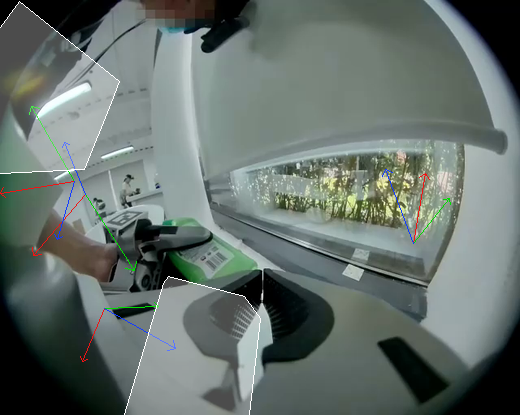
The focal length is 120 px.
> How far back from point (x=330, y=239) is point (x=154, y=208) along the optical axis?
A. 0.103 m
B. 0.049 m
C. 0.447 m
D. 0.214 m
C
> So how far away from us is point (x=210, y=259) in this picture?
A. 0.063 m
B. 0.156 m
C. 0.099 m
B
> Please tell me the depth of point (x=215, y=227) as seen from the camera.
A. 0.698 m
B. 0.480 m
A
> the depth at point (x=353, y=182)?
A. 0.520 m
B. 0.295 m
B
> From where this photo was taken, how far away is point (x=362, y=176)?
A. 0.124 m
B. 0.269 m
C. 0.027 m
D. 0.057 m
B
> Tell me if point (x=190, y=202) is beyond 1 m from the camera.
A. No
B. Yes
A
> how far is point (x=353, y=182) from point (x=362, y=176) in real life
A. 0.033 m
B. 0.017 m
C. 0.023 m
A
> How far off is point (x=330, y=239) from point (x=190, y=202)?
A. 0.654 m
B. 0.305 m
A
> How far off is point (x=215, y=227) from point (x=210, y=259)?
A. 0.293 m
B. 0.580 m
B
